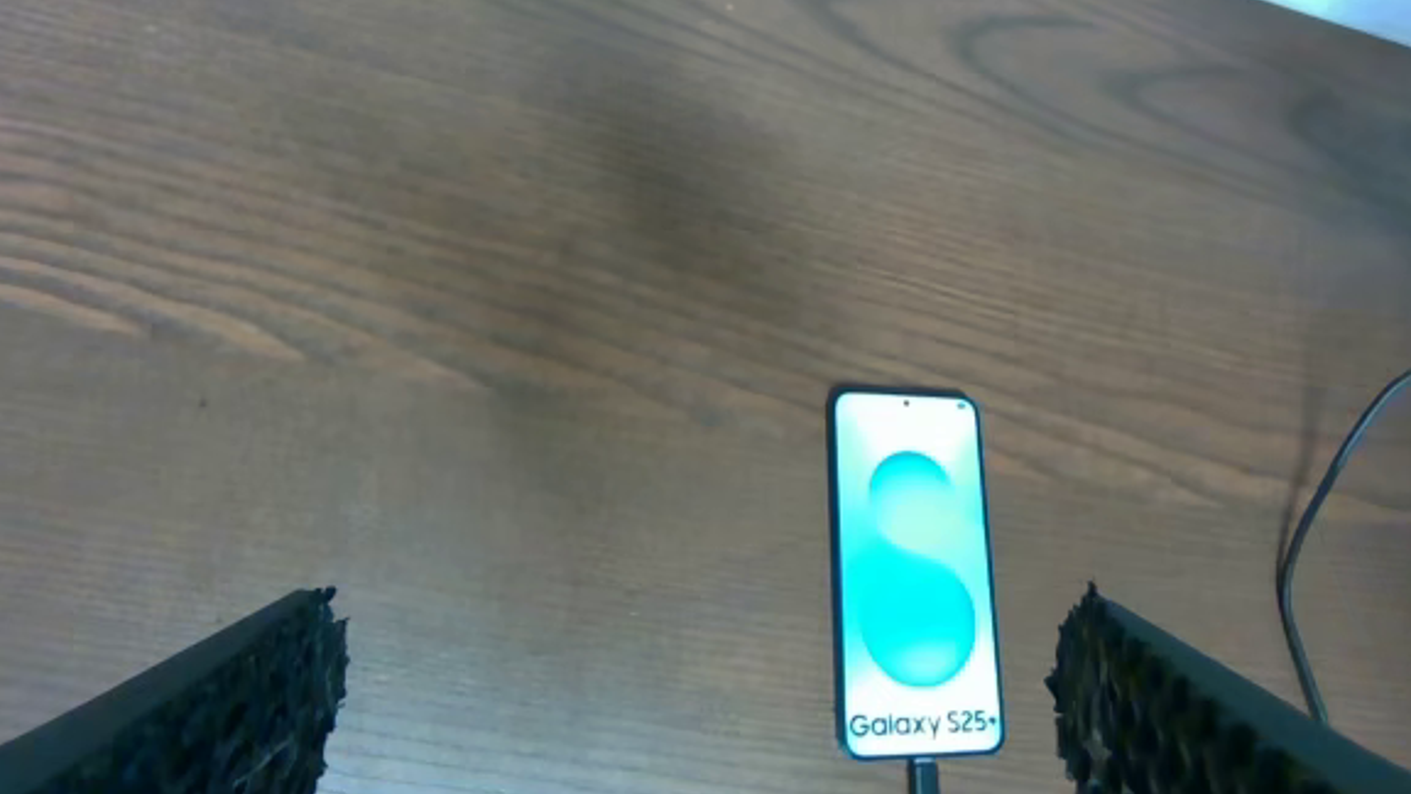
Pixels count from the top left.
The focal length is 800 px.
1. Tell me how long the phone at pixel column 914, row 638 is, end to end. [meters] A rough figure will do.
0.16 m
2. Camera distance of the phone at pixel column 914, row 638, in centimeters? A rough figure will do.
35 cm
